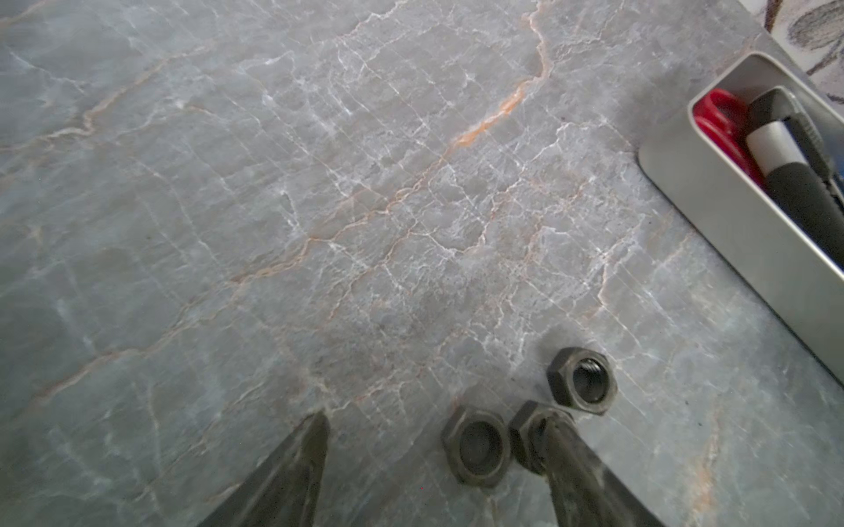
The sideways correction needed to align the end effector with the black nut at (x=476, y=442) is 1.6 cm right.
